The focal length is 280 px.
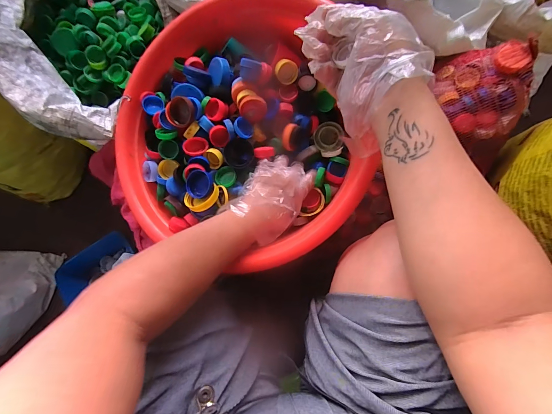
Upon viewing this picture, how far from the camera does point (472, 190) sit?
0.701 feet

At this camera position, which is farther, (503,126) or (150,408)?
(503,126)

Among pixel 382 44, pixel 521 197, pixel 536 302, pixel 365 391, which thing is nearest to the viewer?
pixel 536 302

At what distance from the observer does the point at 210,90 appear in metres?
0.414

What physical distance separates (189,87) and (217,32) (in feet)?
0.331

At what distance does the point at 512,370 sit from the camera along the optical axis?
169mm

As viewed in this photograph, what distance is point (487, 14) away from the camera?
433 mm

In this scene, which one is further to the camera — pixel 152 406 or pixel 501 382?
pixel 152 406

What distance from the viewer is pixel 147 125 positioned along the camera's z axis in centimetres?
44.9

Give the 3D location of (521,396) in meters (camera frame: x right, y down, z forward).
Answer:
(0.140, 0.108, 0.158)

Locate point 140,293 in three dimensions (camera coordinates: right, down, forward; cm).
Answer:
(-11.0, 7.1, 22.7)

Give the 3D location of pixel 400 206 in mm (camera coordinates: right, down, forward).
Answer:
(110, 0, 246)

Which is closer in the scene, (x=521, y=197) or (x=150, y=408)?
(x=150, y=408)

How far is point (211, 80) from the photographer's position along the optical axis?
16.49 inches

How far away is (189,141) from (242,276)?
0.316 meters

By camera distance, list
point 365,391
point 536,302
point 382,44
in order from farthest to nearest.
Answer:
1. point 365,391
2. point 382,44
3. point 536,302

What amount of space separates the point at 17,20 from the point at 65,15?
0.291 feet

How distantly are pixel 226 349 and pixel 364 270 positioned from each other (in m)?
0.194

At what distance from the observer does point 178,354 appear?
297 millimetres

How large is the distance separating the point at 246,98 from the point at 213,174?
119 millimetres

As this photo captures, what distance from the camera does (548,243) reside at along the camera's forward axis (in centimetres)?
35.0

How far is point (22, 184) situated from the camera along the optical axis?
67.9 cm

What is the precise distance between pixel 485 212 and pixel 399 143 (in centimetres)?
8.5
